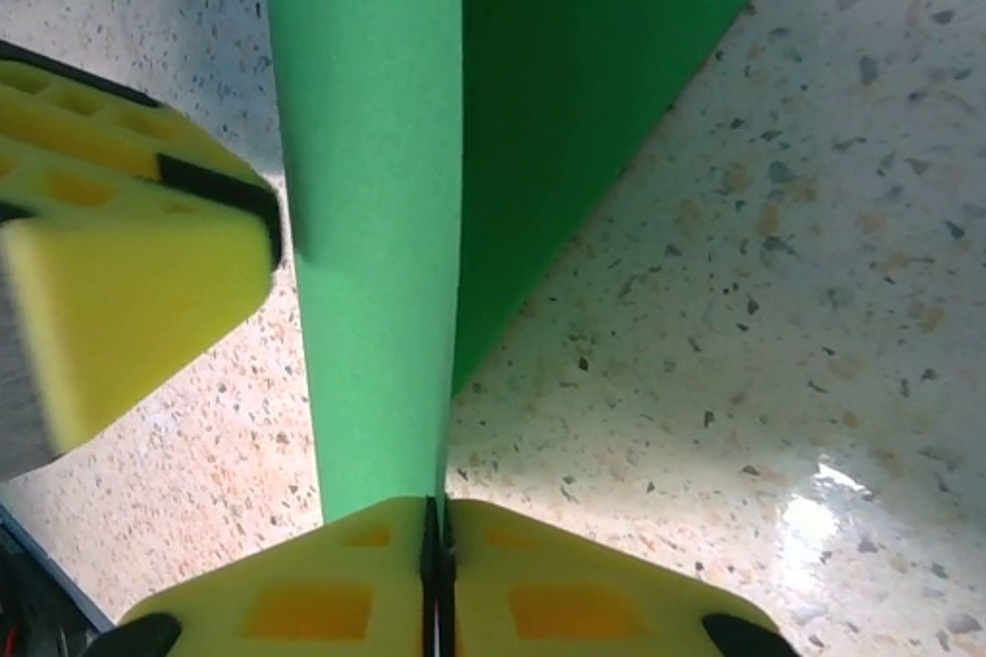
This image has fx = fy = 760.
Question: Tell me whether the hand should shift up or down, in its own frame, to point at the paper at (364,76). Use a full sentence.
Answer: In gripper coordinates, the vertical direction toward the paper at (364,76) is up.

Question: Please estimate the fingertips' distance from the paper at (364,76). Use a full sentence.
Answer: The Euclidean distance from the gripper fingertips to the paper at (364,76) is 8 centimeters.

